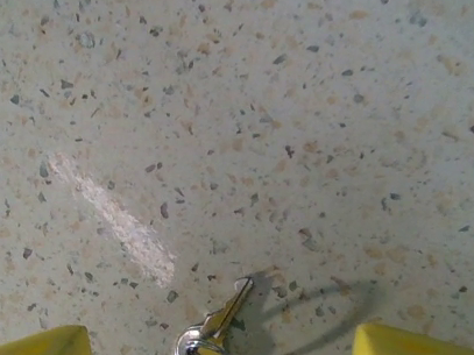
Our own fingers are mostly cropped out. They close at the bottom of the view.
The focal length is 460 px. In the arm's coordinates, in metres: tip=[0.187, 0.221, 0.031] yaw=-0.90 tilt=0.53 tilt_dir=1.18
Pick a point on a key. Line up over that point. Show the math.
Key: pixel (217, 326)
Going straight down, the gripper lands at: (245, 315)
Offset right in the picture ≈ -0.007 m
Offset up in the picture ≈ -0.003 m
Picture right, in the arm's axes = (cos(yaw), sin(yaw)) = (cos(-0.90), sin(-0.90)) = (0.622, -0.783)
Picture up, in the arm's axes = (-sin(yaw), cos(yaw)) = (0.783, 0.622)
Move = offset right × picture right + offset up × picture up = -0.007 × (0.622, -0.783) + (-0.003) × (0.783, 0.622) = (-0.007, 0.004) m
New position = tip + move = (0.187, 0.221) + (-0.007, 0.004) = (0.180, 0.225) m
Distance to move = √((-0.007)² + 0.004²) = 0.008 m
Lined up before the move (within 0.02 m)? 0.008 < 0.02, so yes
